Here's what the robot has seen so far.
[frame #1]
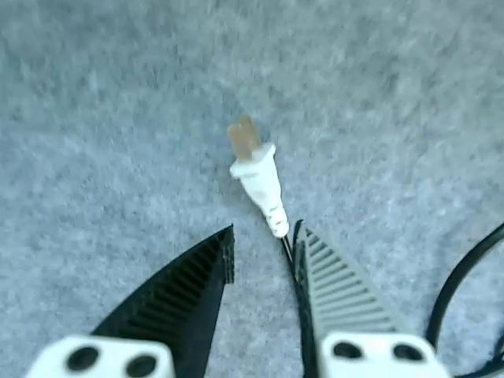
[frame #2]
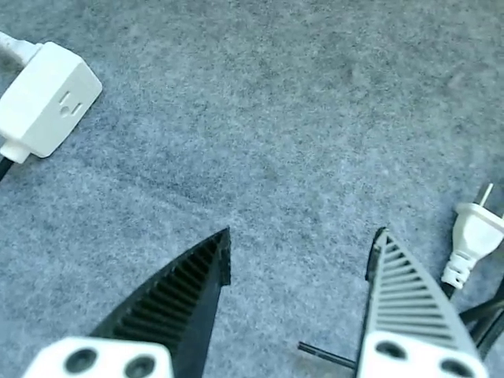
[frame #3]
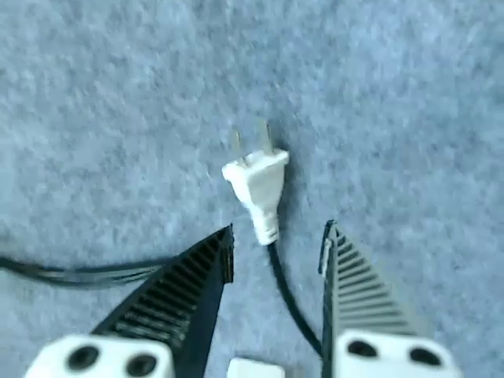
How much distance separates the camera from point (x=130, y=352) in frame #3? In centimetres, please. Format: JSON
{"value_cm": 7}
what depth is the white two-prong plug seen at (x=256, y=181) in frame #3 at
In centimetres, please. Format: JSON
{"value_cm": 14}
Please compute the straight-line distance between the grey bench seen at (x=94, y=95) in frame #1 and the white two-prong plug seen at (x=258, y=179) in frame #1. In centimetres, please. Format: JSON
{"value_cm": 8}
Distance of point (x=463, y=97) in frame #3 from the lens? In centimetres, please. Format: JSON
{"value_cm": 13}
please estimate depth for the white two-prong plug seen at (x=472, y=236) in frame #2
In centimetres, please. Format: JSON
{"value_cm": 17}
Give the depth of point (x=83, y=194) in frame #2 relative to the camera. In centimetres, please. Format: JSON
{"value_cm": 18}
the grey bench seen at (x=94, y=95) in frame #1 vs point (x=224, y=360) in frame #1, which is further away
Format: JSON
{"value": "point (x=224, y=360) in frame #1"}
